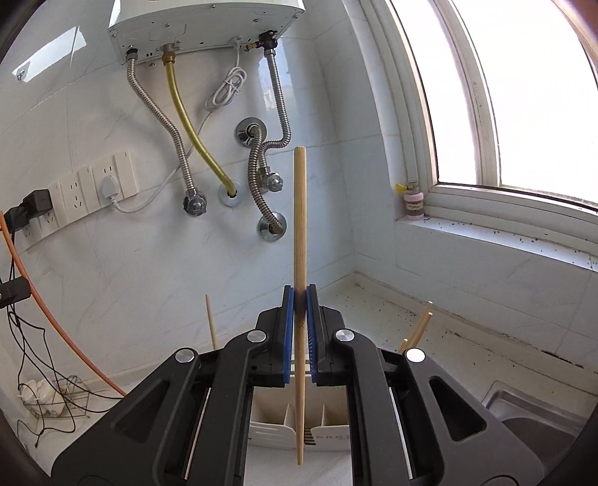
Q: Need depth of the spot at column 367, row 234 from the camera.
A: About 0.565 metres from the camera.
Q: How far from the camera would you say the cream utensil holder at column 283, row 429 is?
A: Looks like 0.199 metres.
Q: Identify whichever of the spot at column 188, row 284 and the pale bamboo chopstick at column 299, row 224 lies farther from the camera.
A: The farther one is the spot at column 188, row 284.
